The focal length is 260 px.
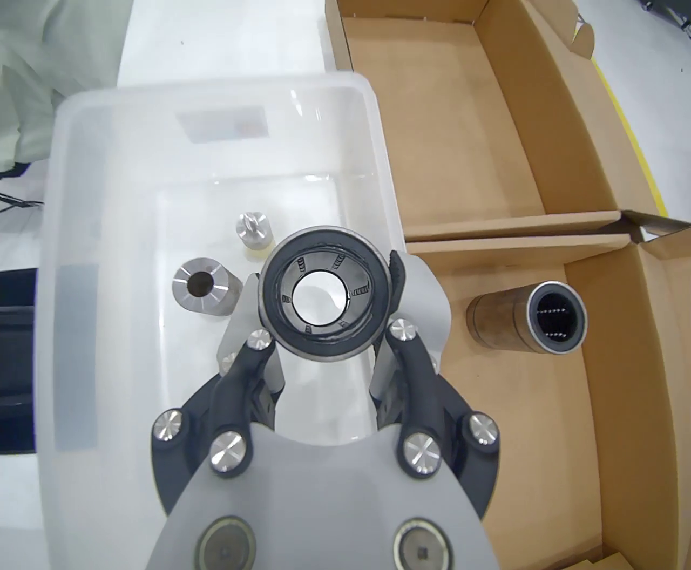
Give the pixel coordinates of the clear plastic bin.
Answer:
[82,215]

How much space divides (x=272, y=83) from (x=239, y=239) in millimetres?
127

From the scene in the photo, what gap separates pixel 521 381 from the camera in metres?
0.232

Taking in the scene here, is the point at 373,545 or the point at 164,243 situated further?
the point at 164,243

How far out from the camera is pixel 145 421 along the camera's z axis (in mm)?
198

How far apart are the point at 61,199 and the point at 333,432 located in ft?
0.792

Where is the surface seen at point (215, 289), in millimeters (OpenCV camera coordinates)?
(-84, 9, 176)

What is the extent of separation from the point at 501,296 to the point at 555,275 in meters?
0.107

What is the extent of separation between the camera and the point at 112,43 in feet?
0.963

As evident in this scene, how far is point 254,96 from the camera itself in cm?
16.6

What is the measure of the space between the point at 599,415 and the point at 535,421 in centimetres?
7.0

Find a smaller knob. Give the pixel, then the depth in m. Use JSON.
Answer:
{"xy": [253, 228], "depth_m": 0.188}

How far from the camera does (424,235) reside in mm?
182

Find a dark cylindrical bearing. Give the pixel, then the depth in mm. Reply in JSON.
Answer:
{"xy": [325, 300], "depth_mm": 232}

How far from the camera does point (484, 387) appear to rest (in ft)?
0.748

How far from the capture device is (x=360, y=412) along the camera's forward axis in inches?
8.51

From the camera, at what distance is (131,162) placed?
0.200m

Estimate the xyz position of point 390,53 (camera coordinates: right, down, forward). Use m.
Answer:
(0.064, -0.265, 0.296)

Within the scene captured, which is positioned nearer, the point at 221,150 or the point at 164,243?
the point at 221,150

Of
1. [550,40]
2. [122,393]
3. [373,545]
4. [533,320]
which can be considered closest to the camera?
[373,545]
